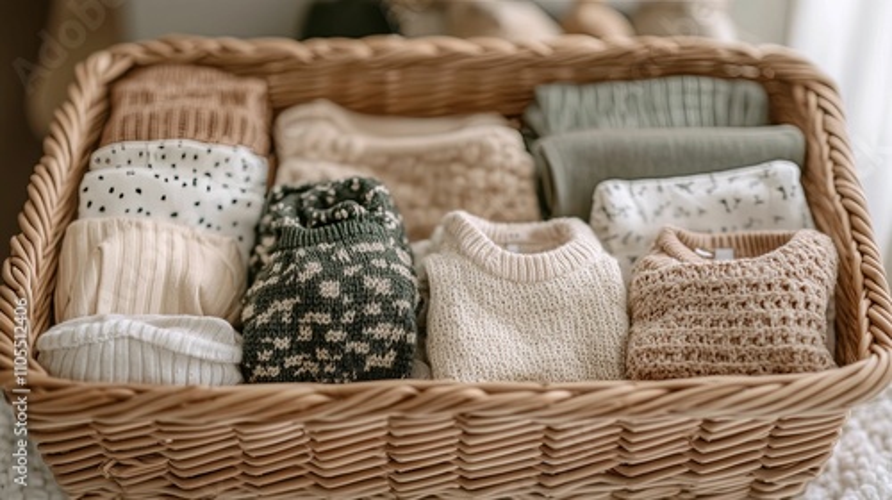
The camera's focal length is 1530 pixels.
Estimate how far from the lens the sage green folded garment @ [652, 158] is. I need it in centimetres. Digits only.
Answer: 102.0
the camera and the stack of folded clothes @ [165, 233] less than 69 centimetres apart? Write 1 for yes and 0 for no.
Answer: 0
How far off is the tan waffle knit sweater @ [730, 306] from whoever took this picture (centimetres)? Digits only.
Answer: 89.7
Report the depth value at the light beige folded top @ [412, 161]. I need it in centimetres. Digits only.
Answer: 104.9
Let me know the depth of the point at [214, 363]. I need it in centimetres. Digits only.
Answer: 89.4
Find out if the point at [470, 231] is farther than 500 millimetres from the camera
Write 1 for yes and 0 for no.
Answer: 1
